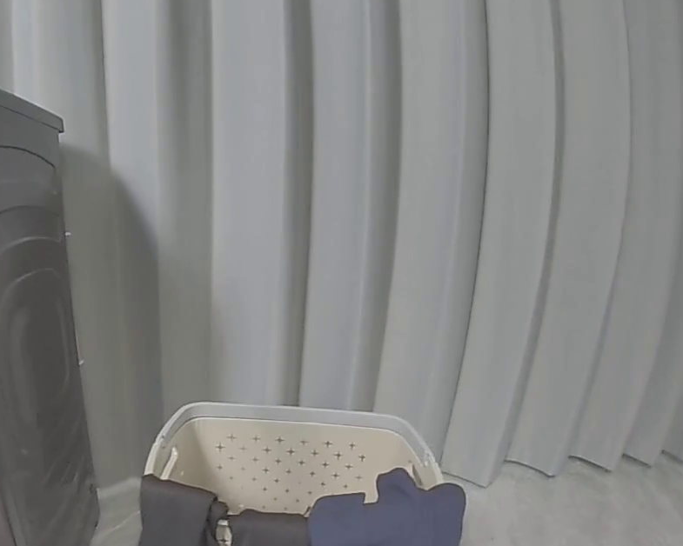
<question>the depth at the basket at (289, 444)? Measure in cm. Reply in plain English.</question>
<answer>The camera is 71.1 centimetres from the basket at (289, 444).</answer>
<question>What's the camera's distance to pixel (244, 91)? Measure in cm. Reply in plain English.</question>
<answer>Roughly 88.2 centimetres.</answer>
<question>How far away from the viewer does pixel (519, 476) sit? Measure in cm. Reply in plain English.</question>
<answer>The depth is 123.3 centimetres.</answer>
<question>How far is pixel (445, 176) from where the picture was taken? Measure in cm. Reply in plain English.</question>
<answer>The depth is 99.8 centimetres.</answer>
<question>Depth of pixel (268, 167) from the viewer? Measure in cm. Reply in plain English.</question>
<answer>Around 88.5 centimetres.</answer>
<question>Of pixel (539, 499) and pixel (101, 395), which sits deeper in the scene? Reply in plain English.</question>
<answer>Pixel (539, 499) is farther.</answer>
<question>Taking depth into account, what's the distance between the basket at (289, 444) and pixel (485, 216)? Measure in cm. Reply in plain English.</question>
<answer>roughly 69.1 centimetres</answer>
